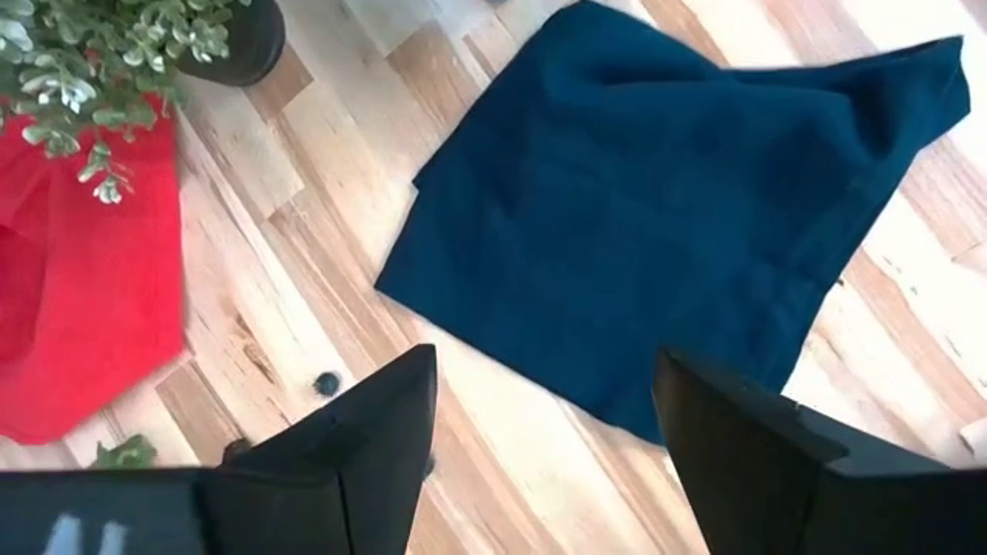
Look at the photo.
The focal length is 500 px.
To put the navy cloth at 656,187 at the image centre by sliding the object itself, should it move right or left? left
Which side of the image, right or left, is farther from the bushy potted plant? right
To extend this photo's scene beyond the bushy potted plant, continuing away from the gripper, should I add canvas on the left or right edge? left
